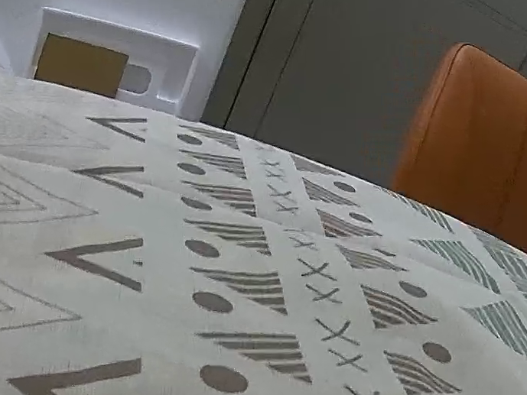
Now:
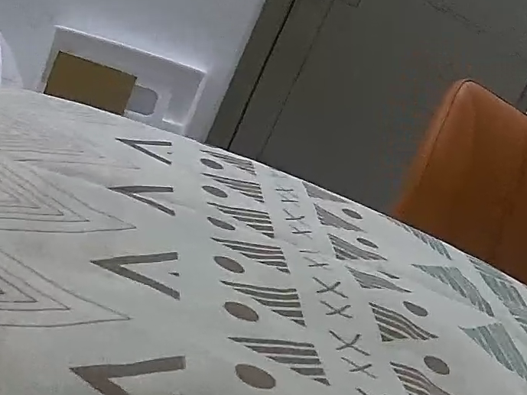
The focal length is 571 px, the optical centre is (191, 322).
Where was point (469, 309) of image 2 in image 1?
[472, 287]
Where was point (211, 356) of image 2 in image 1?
[173, 357]
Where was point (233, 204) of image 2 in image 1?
[211, 181]
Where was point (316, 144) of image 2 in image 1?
[314, 116]
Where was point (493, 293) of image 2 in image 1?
[499, 268]
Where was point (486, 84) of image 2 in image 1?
[484, 48]
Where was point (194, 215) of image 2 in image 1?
[166, 195]
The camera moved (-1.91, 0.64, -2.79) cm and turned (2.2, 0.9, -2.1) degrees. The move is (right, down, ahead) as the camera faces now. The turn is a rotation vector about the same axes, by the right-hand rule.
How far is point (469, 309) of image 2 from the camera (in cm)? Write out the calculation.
Match in image 1: (472, 287)
Lens distortion: too large to triangulate
Estimated depth ≈ 39.2 cm
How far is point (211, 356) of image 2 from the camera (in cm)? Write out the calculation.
Match in image 1: (173, 357)
Lens distortion: small
Corrected for the turn = (173, 357) rotated by (-2.2, -0.9, 2.1) degrees = (162, 378)
Disparity in x = 162 - 211 = -49 px
Pixels from centre = 162 - 191 = -29 px
Depth = (focal length · move right - pixels from centre · move ahead) / disparity = (571 · (-1.91) - (-29) · (-2.79)) / (-49) = (-1090.61 - 80.91) / (-49) = -1171.52 / (-49) = 23.9 cm
